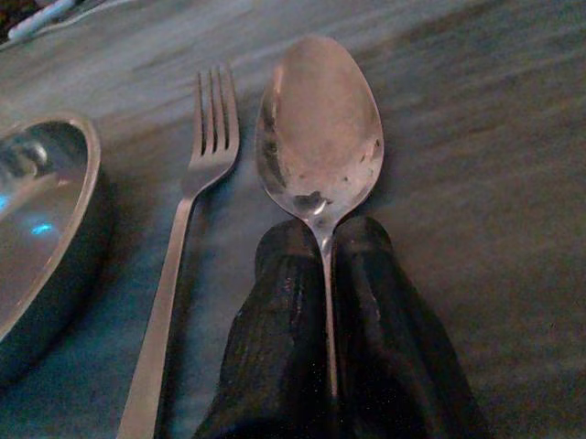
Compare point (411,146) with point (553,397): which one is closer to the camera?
Should be point (553,397).
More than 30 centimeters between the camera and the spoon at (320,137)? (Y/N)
N
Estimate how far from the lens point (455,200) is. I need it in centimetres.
10.0 centimeters.
